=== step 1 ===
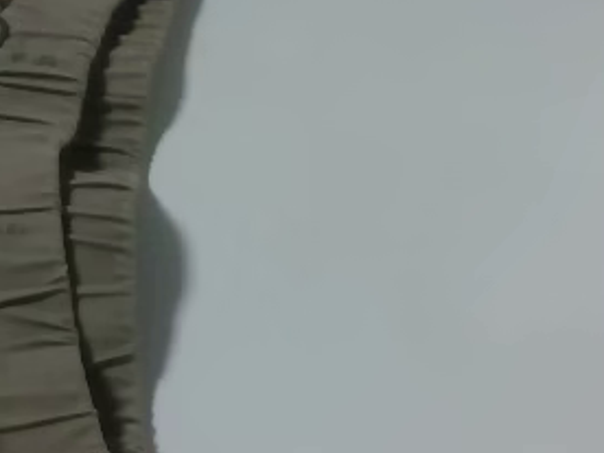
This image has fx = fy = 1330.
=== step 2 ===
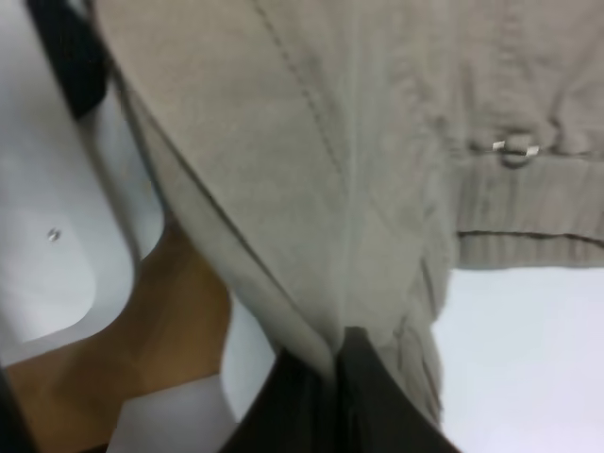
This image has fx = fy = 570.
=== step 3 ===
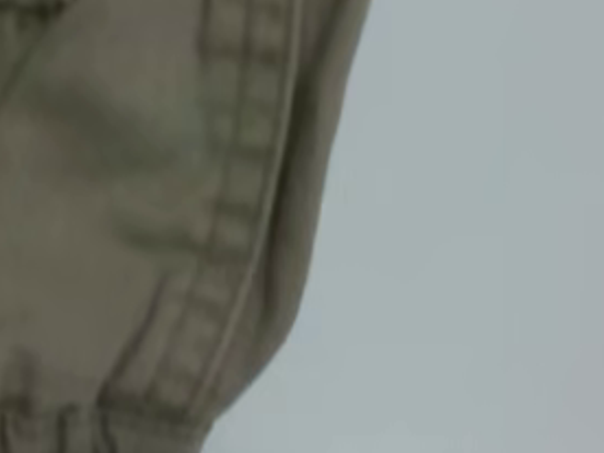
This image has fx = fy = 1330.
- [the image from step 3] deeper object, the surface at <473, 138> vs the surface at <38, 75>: The surface at <473, 138>
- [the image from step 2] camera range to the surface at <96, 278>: 288 mm
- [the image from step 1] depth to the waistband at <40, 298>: 428 mm
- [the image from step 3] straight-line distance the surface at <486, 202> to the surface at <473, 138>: 16 mm
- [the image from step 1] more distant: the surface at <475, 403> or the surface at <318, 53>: The surface at <318, 53>
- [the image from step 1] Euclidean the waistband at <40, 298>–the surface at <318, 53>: 174 mm
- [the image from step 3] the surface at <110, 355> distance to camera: 233 mm
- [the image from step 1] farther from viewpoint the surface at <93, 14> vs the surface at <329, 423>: The surface at <93, 14>
